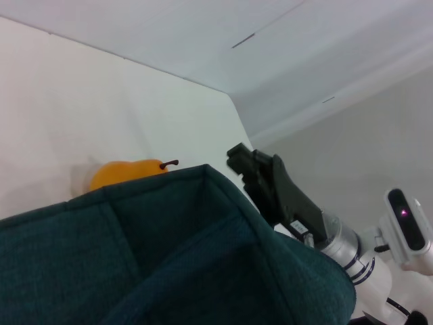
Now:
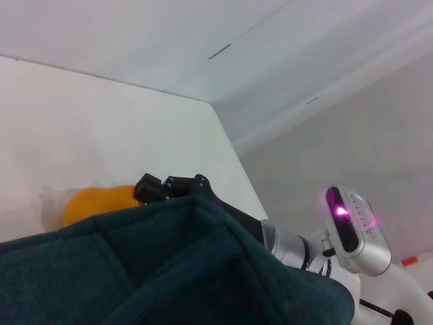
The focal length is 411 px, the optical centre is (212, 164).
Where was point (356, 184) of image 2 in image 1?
[367, 186]
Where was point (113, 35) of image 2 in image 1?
[144, 15]
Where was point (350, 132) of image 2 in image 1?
[364, 134]
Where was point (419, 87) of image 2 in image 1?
out of view
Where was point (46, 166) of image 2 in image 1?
[75, 139]
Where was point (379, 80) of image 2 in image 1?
[396, 83]
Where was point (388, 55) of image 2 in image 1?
[407, 57]
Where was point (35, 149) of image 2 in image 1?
[65, 122]
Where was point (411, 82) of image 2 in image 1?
[428, 87]
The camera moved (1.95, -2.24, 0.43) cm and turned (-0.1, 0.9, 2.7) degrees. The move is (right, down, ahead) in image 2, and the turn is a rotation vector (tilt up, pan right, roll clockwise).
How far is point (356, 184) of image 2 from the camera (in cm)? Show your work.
Same point in image 1: (367, 186)
Lens distortion: small
Corrected for the turn = (367, 186) rotated by (0.1, -0.9, -2.7) degrees = (360, 178)
Disparity in y = 178 - 184 = -6 px, too small to triangulate
Estimated depth: about 155.6 cm
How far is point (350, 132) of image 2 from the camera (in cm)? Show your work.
Same point in image 1: (364, 134)
Lens distortion: small
Corrected for the turn = (364, 134) rotated by (0.1, -0.9, -2.7) degrees = (355, 127)
Disparity in x = 355 - 350 = 5 px, too small to triangulate
Estimated depth: about 152.1 cm
